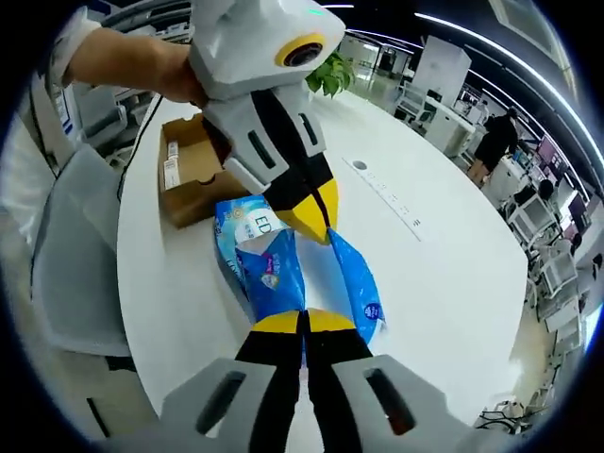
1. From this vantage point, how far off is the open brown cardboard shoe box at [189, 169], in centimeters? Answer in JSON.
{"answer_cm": 39.6}
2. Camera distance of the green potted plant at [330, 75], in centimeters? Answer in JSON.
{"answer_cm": 57.0}
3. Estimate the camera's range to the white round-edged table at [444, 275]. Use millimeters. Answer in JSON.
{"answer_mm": 325}
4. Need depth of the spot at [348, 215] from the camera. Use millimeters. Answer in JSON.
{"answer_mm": 382}
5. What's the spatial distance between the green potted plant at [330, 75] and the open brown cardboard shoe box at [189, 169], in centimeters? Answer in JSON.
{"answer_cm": 57.3}
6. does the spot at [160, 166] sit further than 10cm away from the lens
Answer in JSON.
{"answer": true}
